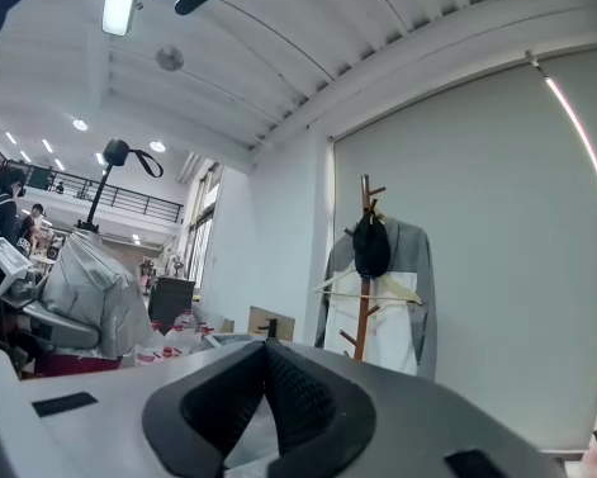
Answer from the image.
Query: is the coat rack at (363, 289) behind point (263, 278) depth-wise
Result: Nope
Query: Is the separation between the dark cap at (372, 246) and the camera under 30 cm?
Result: Nope
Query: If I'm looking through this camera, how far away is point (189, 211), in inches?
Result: It's roughly 242.2 in from the lens.
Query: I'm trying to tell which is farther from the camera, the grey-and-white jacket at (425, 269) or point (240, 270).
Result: I'd go with point (240, 270).
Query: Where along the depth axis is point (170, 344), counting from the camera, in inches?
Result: Somewhere near 49.8 in.
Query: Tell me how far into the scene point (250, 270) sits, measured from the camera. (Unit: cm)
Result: Depth: 188.0 cm.
